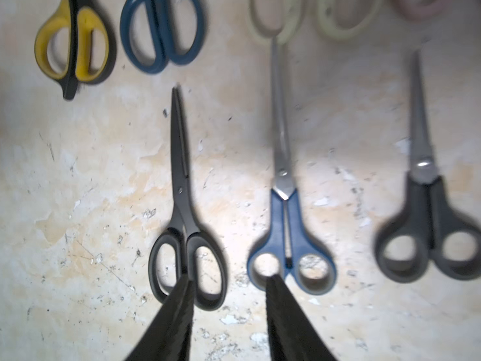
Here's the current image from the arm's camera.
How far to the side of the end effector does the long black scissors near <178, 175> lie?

3.3 centimeters to the left

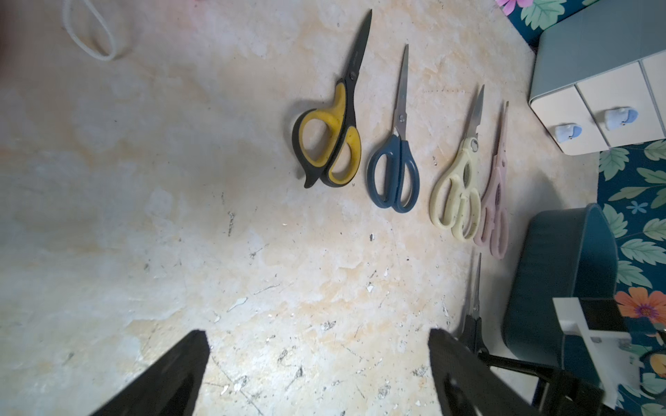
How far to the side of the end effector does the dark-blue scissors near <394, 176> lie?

7.1 centimeters to the right

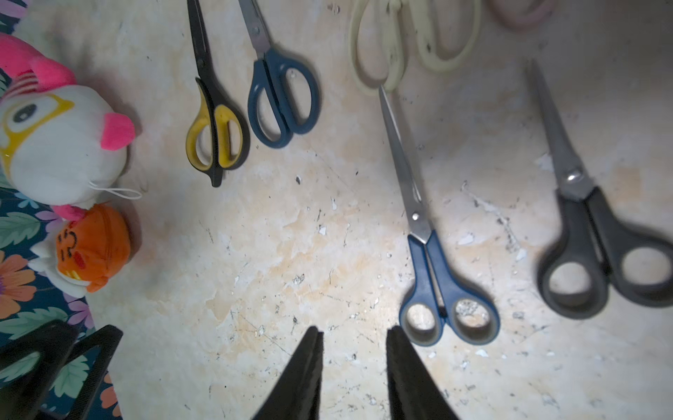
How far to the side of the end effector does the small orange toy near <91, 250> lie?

28.9 centimeters to the left

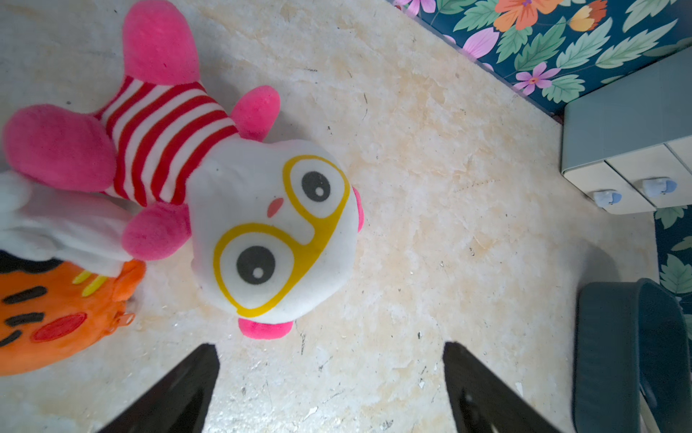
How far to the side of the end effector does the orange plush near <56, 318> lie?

14.2 centimeters to the left

